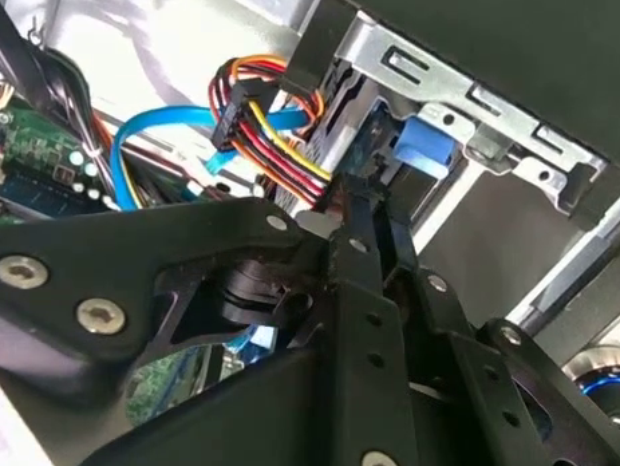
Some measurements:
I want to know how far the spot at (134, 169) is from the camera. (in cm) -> Its depth is about 26.6 cm.
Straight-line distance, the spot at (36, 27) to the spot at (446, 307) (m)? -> Around 0.217 m.
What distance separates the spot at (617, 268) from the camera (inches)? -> I'd say 6.2 in.
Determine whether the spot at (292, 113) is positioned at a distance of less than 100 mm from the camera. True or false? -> False
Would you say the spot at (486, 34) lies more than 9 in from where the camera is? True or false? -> False
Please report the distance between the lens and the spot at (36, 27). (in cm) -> Looks like 23.4 cm.
